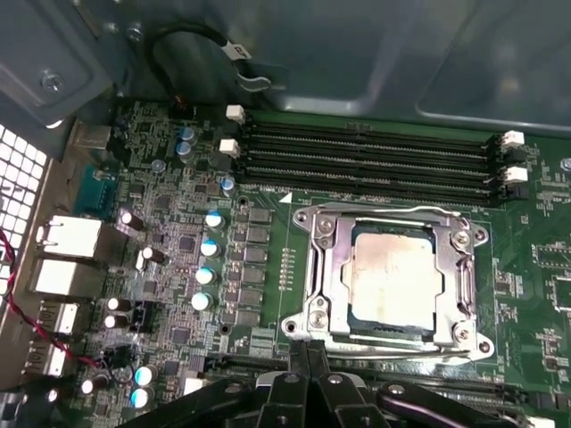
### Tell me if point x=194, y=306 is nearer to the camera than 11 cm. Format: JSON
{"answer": false}

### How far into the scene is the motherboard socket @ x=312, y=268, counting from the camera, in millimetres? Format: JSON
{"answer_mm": 178}

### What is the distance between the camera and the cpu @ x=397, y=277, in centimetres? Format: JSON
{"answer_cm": 17.3}

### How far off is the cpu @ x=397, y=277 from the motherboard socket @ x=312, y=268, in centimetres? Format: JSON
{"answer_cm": 4.2}

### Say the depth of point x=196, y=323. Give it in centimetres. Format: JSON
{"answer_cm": 17.5}

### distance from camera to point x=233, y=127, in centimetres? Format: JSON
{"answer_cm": 18.3}

